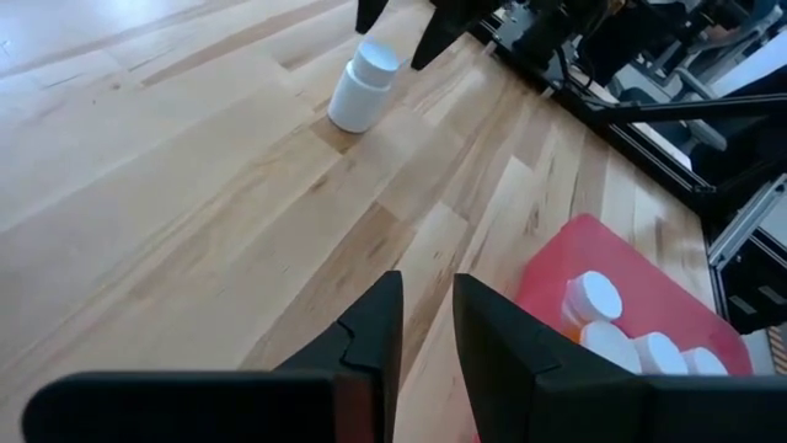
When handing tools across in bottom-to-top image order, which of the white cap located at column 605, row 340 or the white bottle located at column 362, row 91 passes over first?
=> The white cap.
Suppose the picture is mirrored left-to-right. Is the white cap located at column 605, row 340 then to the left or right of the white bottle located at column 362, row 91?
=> Left.
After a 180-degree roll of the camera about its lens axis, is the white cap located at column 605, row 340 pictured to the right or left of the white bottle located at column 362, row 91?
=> Left.
